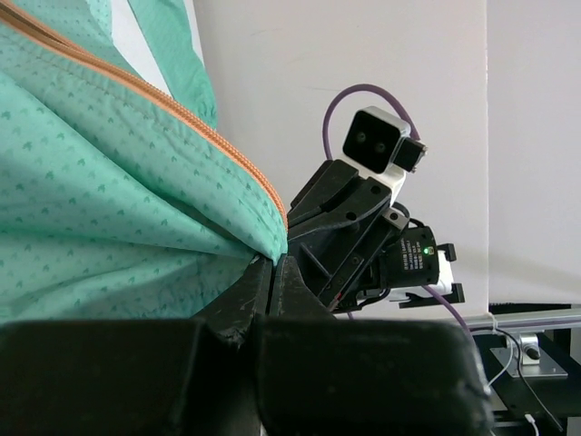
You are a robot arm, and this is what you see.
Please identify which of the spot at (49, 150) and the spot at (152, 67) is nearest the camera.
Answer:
spot at (49, 150)
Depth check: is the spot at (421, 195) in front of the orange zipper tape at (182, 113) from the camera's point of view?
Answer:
No
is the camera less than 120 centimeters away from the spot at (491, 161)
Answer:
Yes
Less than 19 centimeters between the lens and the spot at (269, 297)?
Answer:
Yes
